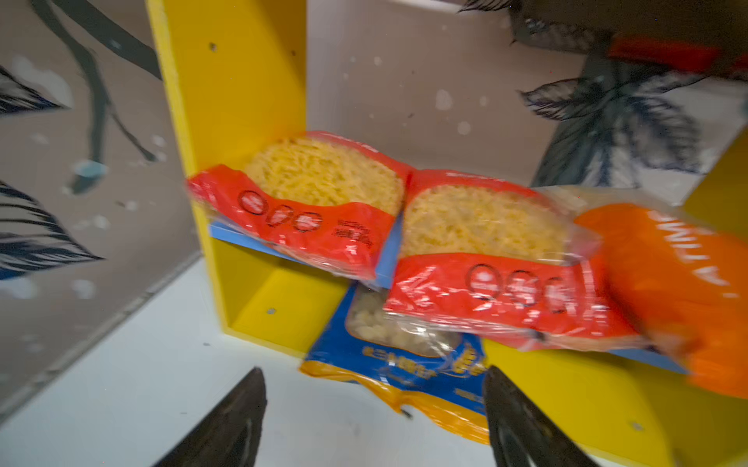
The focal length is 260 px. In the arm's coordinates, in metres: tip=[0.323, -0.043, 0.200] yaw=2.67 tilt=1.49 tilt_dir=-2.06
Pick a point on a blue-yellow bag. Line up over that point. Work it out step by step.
Blue-yellow bag: at (388, 355)
Where the gripper would land: below the picture
Error right in the picture ≈ 0.040 m
Error up in the picture ≈ 0.099 m
Picture right, in the arm's axes = (cos(yaw), sin(yaw)) = (cos(2.67), sin(2.67)) = (-0.891, 0.454)
Picture up, in the arm's axes = (-sin(yaw), cos(yaw)) = (-0.454, -0.891)
Move = error right × picture right + error up × picture up = 0.040 × (-0.891, 0.454) + 0.099 × (-0.454, -0.891) = (-0.081, -0.070) m
New position = tip + move = (0.323, -0.043) + (-0.081, -0.070) = (0.242, -0.113) m
Length of the move = √((-0.081)² + (-0.070)²) = 0.107 m
Lined up before moving (within 0.02 m)? 0.107 ≥ 0.02, so no
